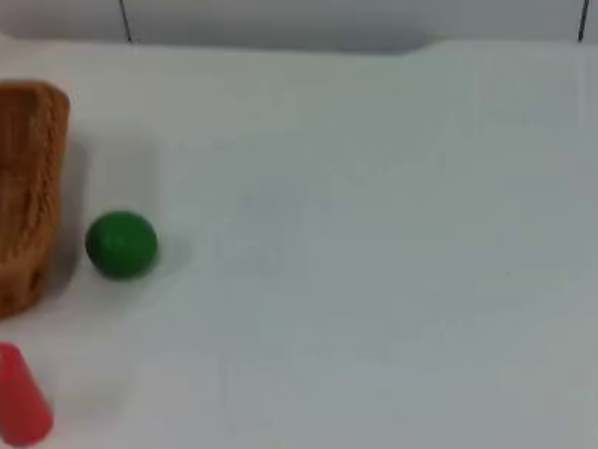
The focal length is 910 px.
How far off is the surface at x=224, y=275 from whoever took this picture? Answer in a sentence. The depth of the surface at x=224, y=275 is 0.59 metres.
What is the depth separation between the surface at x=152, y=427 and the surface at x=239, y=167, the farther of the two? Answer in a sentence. Depth-wise, the surface at x=239, y=167 exceeds the surface at x=152, y=427 by 0.17 metres.
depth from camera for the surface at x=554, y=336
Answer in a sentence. In camera coordinates, the surface at x=554, y=336 has a depth of 0.53 metres.
